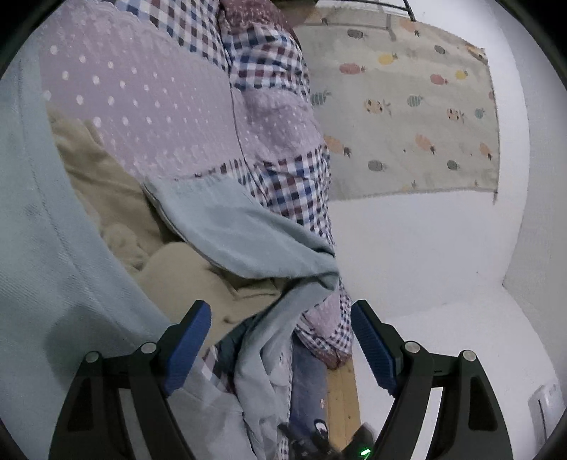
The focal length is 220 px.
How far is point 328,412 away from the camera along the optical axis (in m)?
1.04

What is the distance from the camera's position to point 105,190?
0.13 m

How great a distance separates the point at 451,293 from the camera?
1.51 meters

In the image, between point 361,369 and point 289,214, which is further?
point 361,369

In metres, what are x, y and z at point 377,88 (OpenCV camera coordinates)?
(0.521, -0.834, 0.853)

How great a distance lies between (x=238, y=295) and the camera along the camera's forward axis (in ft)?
0.74

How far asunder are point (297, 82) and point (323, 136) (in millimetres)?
459

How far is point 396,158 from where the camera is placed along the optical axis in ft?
3.43

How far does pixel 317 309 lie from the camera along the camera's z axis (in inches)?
38.15

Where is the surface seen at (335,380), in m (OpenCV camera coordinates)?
(0.375, 0.905, 1.240)

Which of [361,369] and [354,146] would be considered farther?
[361,369]

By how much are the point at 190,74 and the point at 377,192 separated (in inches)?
45.44

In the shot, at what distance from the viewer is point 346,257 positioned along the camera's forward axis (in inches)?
54.64

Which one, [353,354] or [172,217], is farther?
[353,354]

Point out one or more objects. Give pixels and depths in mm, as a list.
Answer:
- pale blue garment (241, 234): 229 mm
- beige garment (184, 280): 142 mm
- bed cover (170, 117): 227 mm

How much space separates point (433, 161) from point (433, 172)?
69 millimetres

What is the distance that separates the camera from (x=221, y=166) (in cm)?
39.5

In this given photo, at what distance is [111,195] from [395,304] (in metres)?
1.88
